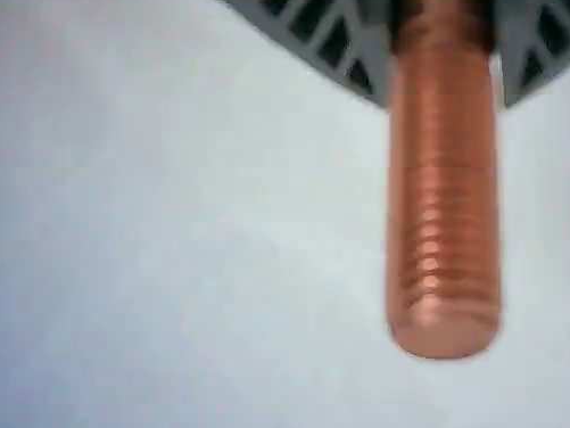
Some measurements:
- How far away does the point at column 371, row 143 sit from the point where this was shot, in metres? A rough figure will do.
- Approximately 0.18 metres
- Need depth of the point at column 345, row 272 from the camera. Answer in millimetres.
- Approximately 205 millimetres
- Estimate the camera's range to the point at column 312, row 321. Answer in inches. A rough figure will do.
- Approximately 9 inches
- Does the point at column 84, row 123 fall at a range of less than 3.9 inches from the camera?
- No
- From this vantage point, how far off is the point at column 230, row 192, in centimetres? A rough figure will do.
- Approximately 20 centimetres
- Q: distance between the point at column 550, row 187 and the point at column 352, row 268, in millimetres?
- Approximately 78 millimetres
